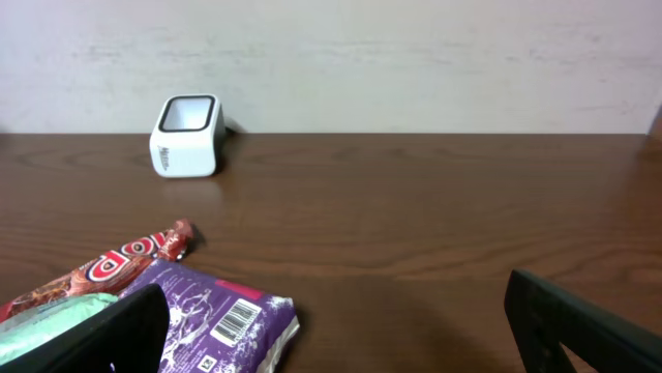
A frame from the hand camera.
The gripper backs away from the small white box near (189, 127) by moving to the right.
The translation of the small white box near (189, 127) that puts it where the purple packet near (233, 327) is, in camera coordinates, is 13.6 cm right, 16.8 cm down and 26.5 cm back.
